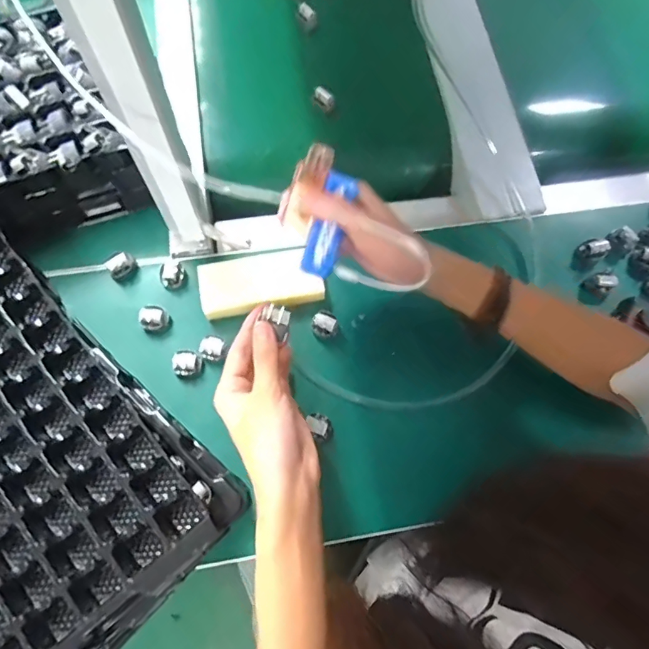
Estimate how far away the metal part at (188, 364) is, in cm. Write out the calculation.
Edges: (171, 364), (202, 364)
True size ~ 3.0 cm
Apparent size = 202 - 171 = 31 px
Focal length ~ 470 px
Depth = focal length * true size / apparent size = 470 * 3.0 / 31 = 45.5 cm
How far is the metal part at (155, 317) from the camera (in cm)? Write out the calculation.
Edges: (138, 319), (171, 319)
True size ~ 3.3 cm
Apparent size = 171 - 138 = 33 px
Depth = focal length * true size / apparent size = 470 * 3.3 / 33 = 47.0 cm
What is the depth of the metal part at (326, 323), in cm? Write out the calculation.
Edges: (325, 310), (325, 339)
True size ~ 2.9 cm
Apparent size = 339 - 310 = 29 px
Depth = focal length * true size / apparent size = 470 * 2.9 / 29 = 47.0 cm
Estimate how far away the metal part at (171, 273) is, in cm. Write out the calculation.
Edges: (173, 260), (173, 291)
True size ~ 3.2 cm
Apparent size = 291 - 260 = 31 px
Depth = focal length * true size / apparent size = 470 * 3.2 / 31 = 48.5 cm
